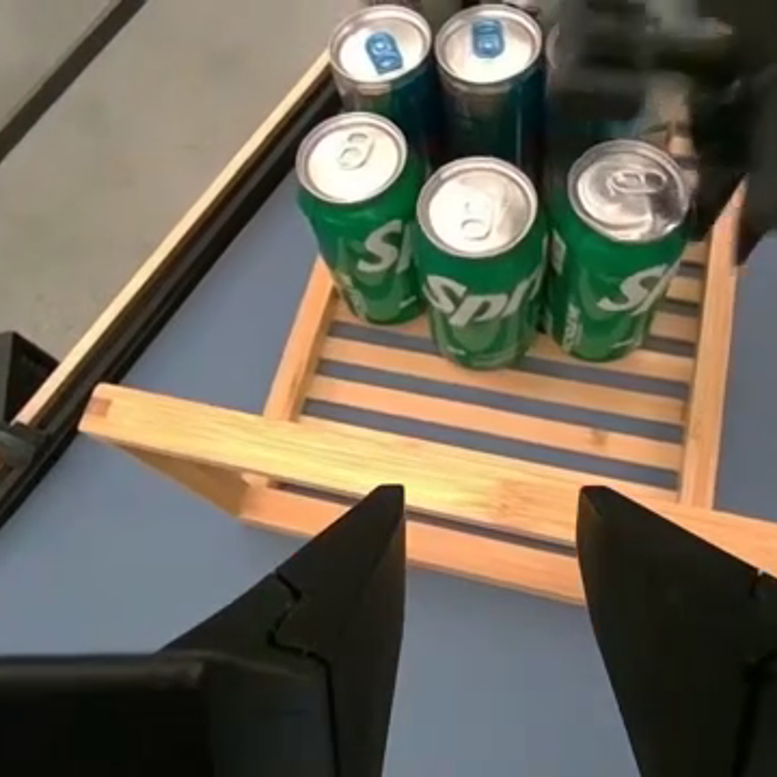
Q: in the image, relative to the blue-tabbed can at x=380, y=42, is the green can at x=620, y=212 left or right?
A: right
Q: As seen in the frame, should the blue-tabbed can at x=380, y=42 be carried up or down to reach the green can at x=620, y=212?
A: down
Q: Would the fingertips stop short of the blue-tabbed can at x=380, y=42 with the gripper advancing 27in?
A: no
